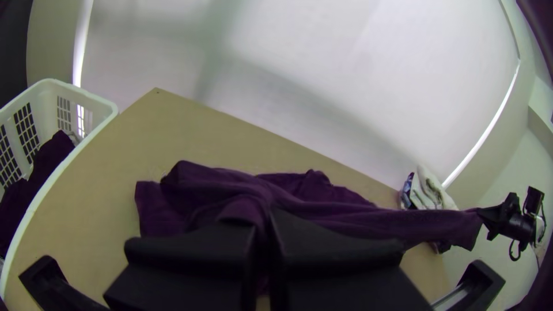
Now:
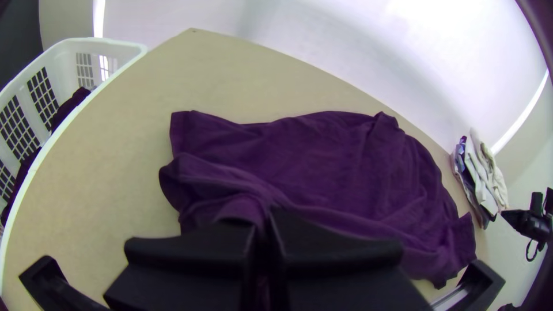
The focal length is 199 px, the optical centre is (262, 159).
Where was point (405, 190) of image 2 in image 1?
hidden
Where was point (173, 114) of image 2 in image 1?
[138, 182]
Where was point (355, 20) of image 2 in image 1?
[299, 82]
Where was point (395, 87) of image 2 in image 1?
[338, 139]
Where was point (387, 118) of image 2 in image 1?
[316, 175]
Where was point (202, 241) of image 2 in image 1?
on the gripper
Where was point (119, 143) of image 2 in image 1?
[100, 200]
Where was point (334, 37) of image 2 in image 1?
[280, 99]
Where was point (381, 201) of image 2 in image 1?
hidden
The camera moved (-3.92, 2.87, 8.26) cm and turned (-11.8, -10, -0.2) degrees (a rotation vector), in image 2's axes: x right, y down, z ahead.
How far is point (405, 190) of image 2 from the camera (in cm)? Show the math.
Match in image 1: hidden, so can't triangulate
Depth ≈ 24.2 cm
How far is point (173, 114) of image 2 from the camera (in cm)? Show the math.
Match in image 1: (138, 182)
Lens distortion: too large to triangulate
Depth ≈ 20.4 cm
